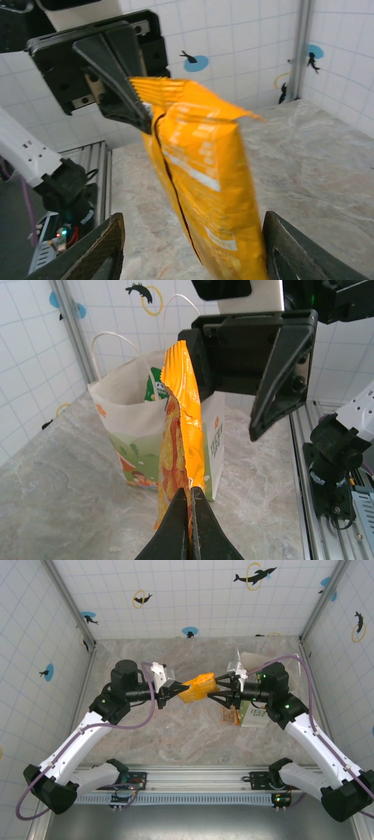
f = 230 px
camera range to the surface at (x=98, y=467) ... 55.9 centimetres
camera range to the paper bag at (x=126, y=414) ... 31.4 centimetres
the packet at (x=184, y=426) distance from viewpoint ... 9.8 centimetres
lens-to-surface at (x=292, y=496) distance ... 47.3 centimetres
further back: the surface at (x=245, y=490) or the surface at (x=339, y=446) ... the surface at (x=245, y=490)
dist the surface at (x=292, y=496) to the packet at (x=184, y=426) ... 46.2 centimetres
